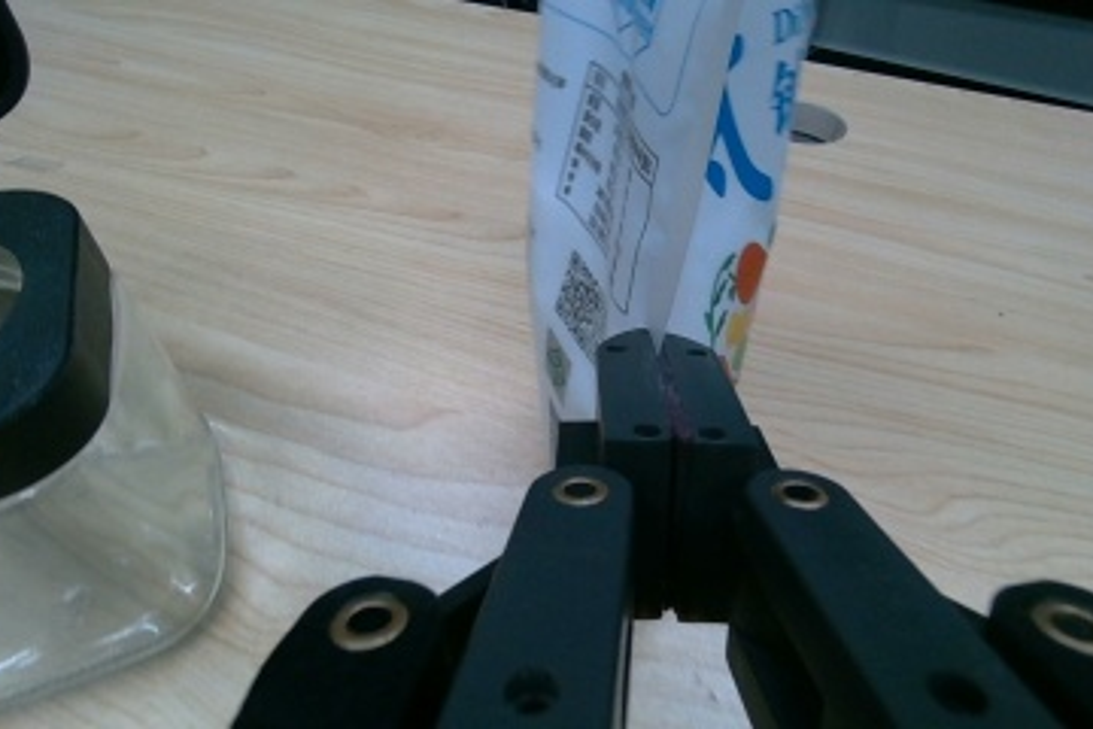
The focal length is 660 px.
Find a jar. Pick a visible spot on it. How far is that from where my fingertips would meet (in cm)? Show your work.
Where the fingertips would meet: pixel (649, 403), depth ~ 11.2 cm
Jar: pixel (62, 502), depth ~ 17.8 cm
Ahead = object depth - fingertip depth = 17.8 - 11.2 = 6.6 cm
Right of the fingertips ~ -15.4 cm
Down from the fingertips ~ 3.1 cm
Straight-line distance = sqrt(ahead**2 + right**2 + down**2) = sqrt(6.6**2 + (-15.4)**2 + 3.1**2) = 17.0 cm
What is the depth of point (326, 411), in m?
0.20
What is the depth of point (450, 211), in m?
0.28
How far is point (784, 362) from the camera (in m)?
0.23
